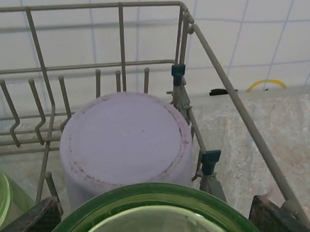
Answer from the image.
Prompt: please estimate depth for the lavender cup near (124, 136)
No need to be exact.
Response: 12 cm

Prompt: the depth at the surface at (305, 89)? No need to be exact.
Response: 48 cm

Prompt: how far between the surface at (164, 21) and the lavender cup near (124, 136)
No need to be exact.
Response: 28 cm

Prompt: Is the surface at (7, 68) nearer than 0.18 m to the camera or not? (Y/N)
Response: N

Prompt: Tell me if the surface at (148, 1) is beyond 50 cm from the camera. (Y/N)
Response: N

